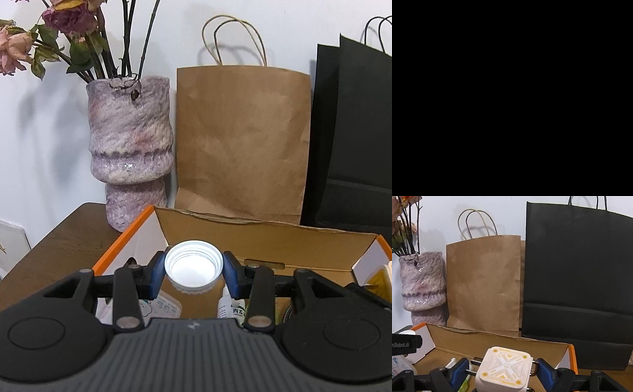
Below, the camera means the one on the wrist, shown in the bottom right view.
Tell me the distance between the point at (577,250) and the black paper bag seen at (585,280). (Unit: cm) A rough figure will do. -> Somewhere around 6 cm.
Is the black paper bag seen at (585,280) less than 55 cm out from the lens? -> Yes
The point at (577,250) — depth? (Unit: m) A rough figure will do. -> 0.27 m or so.
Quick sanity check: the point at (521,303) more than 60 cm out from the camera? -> No
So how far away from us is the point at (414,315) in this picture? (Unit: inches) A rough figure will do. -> It's about 15 in away.
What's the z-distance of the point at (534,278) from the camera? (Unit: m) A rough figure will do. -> Its depth is about 0.29 m.
